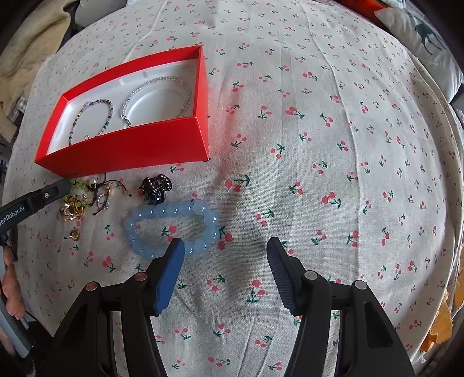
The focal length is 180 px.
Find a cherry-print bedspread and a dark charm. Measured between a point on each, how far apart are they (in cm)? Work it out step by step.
Cherry-print bedspread: pixel (335, 146), depth ≈ 13.9 cm
Dark charm: pixel (153, 187), depth ≈ 12.7 cm
Offset across the image ≈ 16.2 cm
Depth offset = 13.9 - 12.7 = 1.2 cm
Straight-line distance = √(offset across the image² + depth offset²) = √(16.2² + 1.2²) = 16.2 cm
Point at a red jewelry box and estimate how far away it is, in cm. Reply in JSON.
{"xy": [181, 139], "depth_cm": 11.4}
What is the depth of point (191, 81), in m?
0.125
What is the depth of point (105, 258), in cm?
12.8
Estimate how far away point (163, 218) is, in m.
0.138
